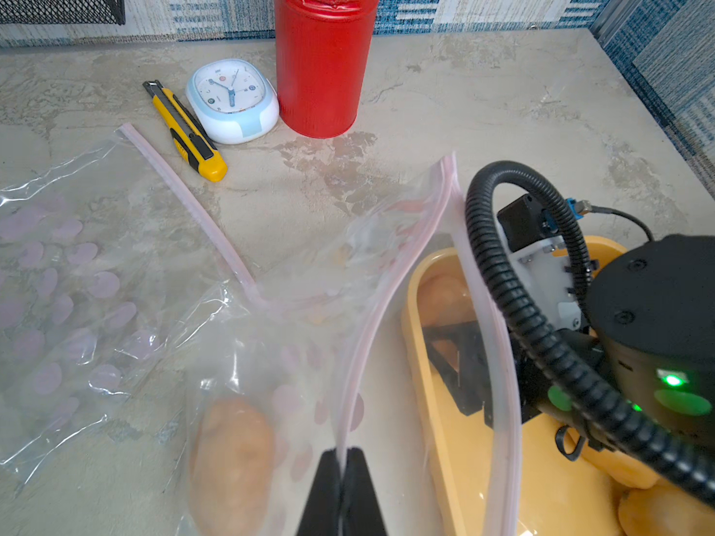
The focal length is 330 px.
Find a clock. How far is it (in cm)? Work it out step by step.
Location: (232, 96)
Edge pixels: (212, 62), (255, 137)
Size in pixels = sqrt((255 - 212)^2 + (137 - 62)^2) = 86 px
True size: about 10.7 cm
Distance from the camera = focal length * true size / size in pixels = 330 * 10.7 / 86 = 41.1 cm
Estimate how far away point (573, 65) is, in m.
0.562
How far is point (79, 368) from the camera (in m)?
0.285
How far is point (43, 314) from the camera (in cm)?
29.8
